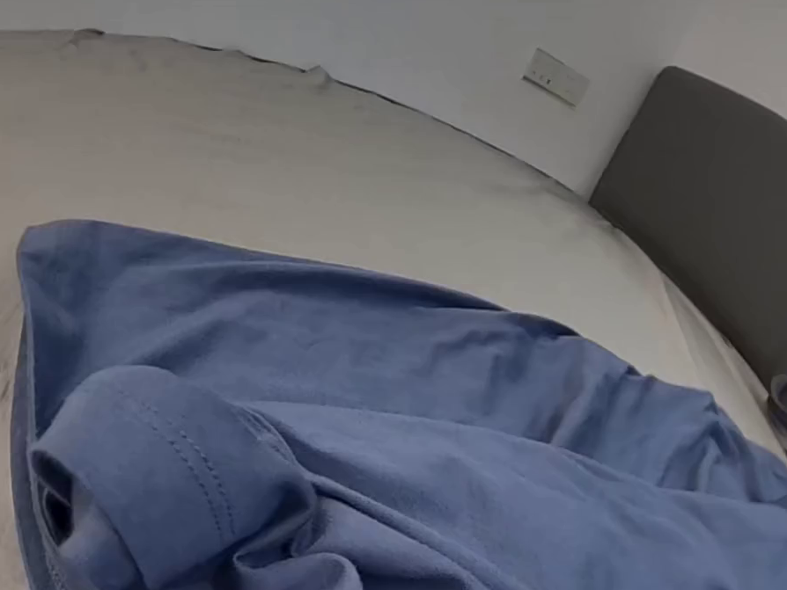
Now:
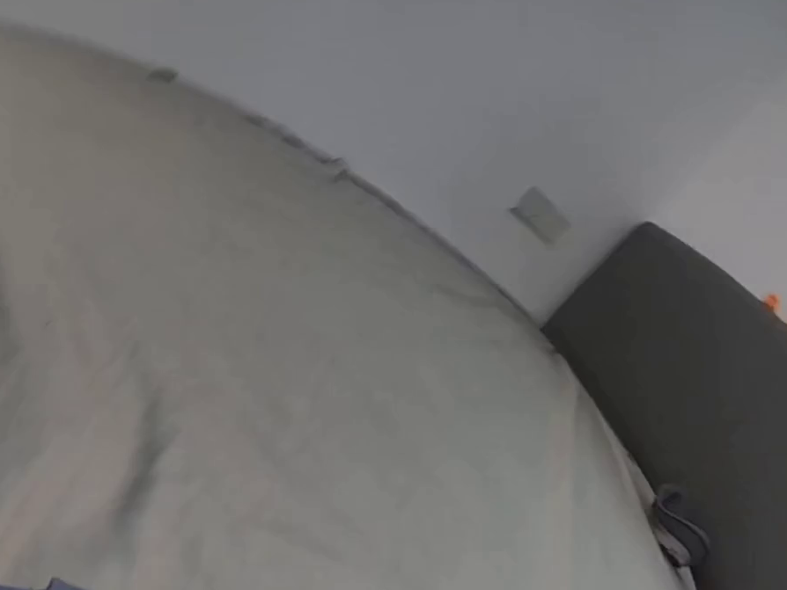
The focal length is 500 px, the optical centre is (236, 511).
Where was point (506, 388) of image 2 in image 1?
[604, 302]
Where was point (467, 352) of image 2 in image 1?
[550, 266]
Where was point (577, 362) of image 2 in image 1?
[639, 236]
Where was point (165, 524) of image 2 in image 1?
out of view
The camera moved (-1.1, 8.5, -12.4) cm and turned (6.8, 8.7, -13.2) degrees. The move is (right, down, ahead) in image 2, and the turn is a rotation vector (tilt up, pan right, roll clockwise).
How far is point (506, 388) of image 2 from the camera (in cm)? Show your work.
In image 1: (604, 302)
Lens distortion: too large to triangulate
Estimated depth ≈ 59.4 cm
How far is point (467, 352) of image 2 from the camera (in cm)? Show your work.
In image 1: (550, 266)
Lens distortion: too large to triangulate
Estimated depth ≈ 59.0 cm
